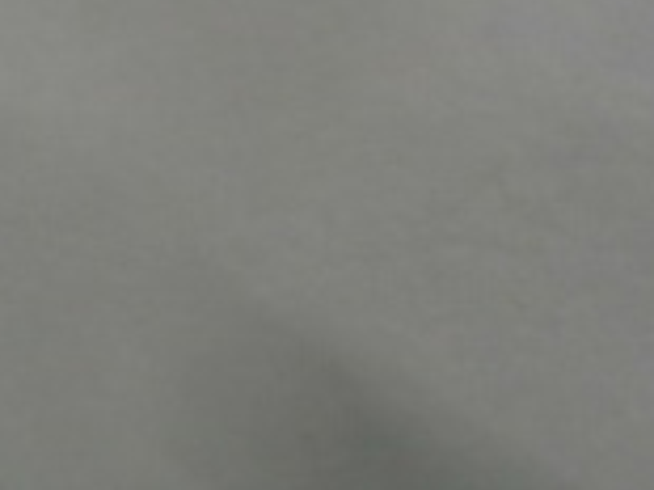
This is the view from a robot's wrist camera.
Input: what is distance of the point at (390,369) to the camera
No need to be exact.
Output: 0.15 meters.
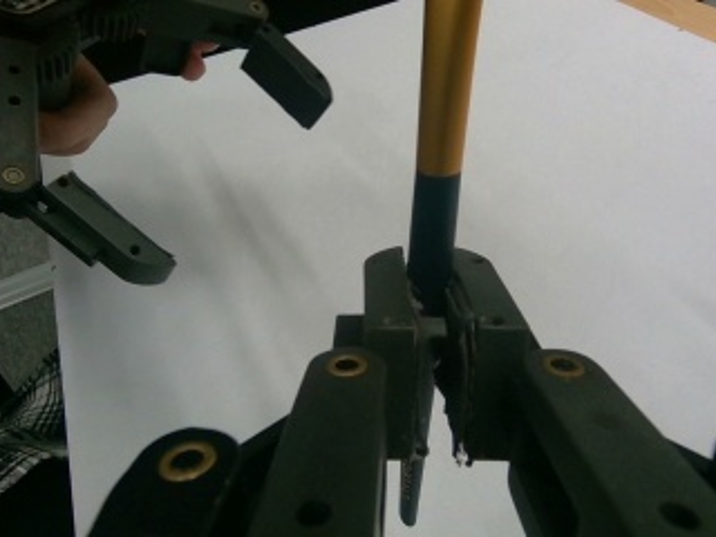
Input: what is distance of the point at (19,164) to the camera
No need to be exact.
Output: 0.14 meters.
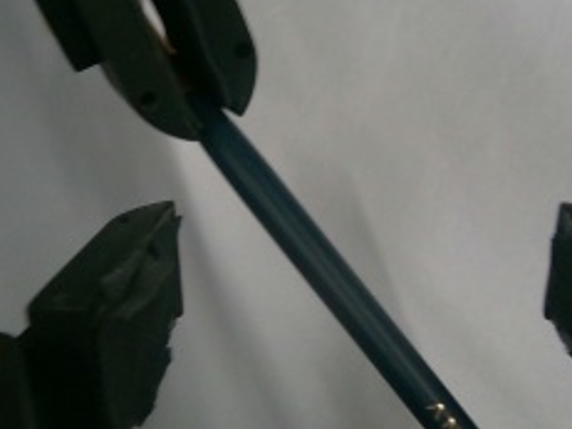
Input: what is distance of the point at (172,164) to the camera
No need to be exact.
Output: 0.18 meters.
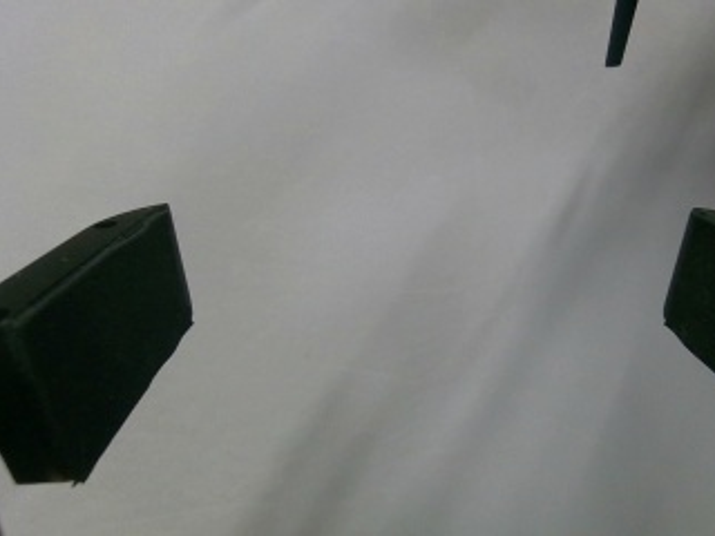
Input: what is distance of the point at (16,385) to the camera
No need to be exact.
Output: 0.06 meters.
